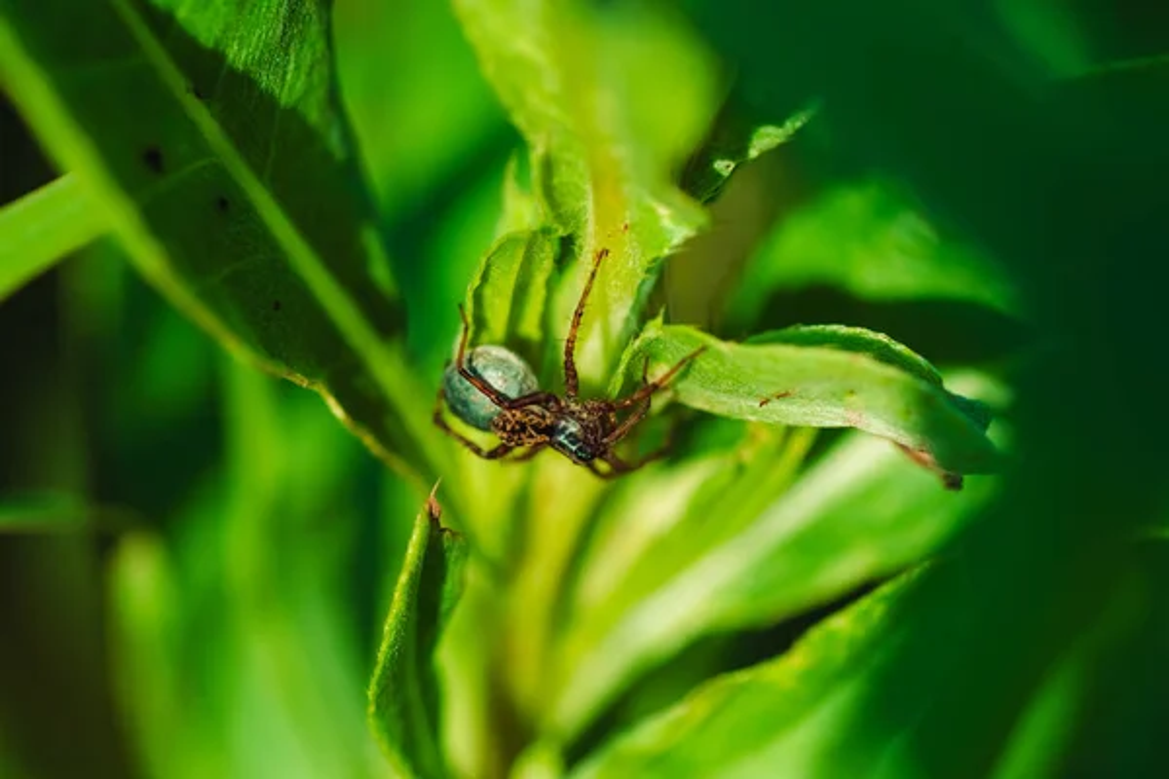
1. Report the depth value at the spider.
13.9 centimetres
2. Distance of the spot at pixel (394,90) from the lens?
15.4 centimetres
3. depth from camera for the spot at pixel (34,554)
18.0 centimetres
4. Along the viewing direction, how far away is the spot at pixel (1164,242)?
11.6 centimetres
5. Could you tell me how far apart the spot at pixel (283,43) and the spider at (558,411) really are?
3.9 centimetres
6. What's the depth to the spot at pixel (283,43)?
10.9 centimetres
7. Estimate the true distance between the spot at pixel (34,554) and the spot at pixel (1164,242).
10.7 centimetres
